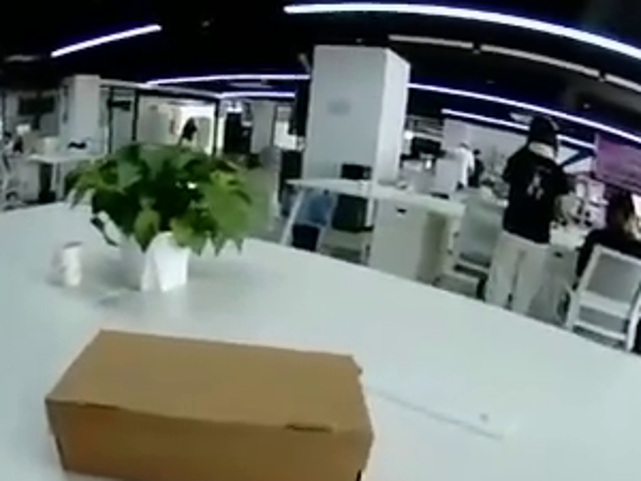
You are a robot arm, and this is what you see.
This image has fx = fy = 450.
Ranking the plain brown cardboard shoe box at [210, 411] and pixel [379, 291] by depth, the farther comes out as pixel [379, 291].
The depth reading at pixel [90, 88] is 574.3 cm.
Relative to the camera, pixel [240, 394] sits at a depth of 38.6 cm.
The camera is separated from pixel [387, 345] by 76.7 cm.
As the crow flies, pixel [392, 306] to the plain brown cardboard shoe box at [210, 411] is 67.1 cm.
